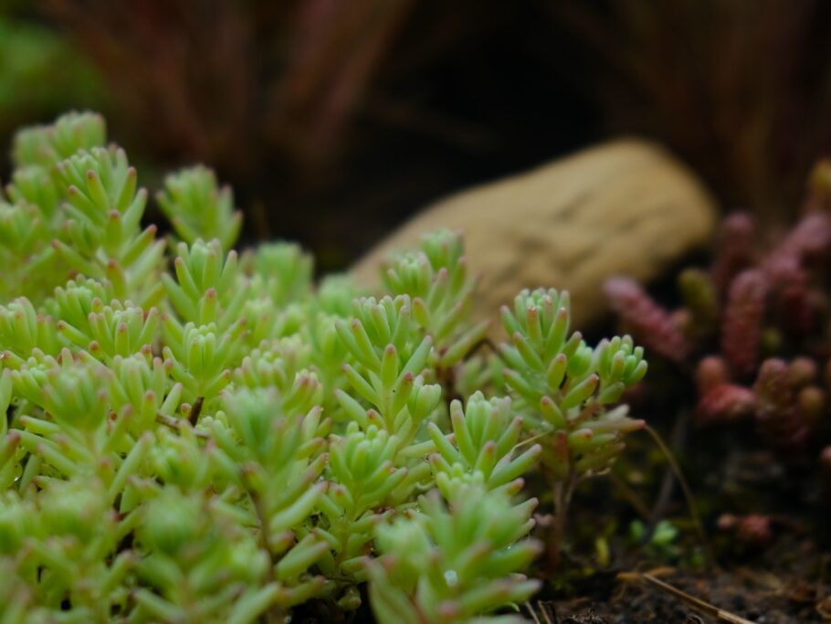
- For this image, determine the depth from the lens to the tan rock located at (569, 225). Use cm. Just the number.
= 35.4
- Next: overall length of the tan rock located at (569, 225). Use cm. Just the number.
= 9.5
